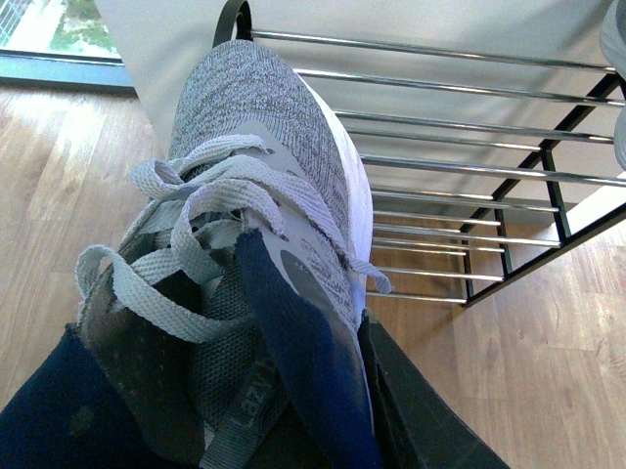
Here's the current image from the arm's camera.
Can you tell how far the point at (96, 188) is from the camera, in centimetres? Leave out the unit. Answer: 85
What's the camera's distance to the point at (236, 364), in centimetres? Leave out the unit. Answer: 8
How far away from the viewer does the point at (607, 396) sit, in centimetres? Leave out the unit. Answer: 73
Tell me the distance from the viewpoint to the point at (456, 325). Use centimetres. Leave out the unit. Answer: 78
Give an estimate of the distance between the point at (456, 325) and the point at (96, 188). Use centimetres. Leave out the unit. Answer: 82
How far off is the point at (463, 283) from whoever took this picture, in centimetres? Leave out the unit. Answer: 81
